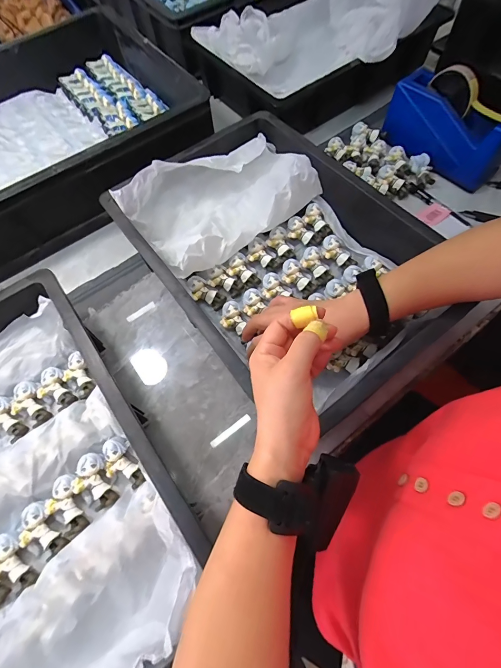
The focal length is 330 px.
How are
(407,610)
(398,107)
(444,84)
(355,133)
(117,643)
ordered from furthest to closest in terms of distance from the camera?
(355,133)
(398,107)
(444,84)
(117,643)
(407,610)

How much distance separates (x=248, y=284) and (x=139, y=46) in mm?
490

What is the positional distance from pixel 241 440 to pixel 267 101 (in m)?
0.537

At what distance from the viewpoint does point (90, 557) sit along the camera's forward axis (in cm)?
32.8

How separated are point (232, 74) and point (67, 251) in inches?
16.68

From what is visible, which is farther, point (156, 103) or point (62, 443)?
point (156, 103)

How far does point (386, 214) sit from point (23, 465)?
54.1 cm

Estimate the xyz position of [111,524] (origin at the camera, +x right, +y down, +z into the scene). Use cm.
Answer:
(-14.3, 19.5, 33.4)

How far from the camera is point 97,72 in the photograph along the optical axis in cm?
65.9

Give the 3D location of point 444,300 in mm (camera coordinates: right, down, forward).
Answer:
(202, -35, 337)

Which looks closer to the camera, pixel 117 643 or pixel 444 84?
pixel 117 643

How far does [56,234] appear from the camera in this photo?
0.539 m

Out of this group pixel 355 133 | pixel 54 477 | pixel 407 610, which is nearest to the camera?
pixel 407 610

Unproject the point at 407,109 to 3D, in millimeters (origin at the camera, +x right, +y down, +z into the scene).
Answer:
(239, -343, 497)

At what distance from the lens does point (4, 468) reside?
1.199 ft

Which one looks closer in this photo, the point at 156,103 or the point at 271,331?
the point at 271,331

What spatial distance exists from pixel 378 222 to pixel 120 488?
1.569ft

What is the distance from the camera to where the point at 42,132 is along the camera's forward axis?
621 mm

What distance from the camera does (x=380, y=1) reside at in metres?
0.546

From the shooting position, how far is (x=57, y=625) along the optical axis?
1.017 feet

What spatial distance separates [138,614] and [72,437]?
19.5 cm

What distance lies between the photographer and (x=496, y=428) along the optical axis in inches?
9.38

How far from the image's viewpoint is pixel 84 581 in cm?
32.5
